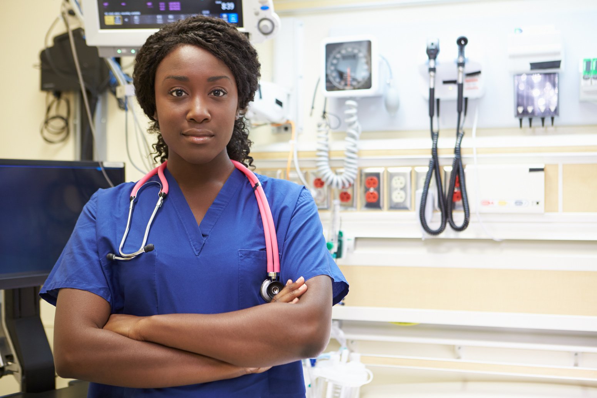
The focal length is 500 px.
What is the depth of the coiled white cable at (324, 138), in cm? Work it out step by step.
Endpoints: (346, 100), (341, 188)
Actual size ≈ 33.5 cm
Apparent size = √((346 - 341)² + (188 - 100)²) = 88 px
Distance = focal length × actual size / apparent size = 500 × 33.5 / 88 = 190.3 cm
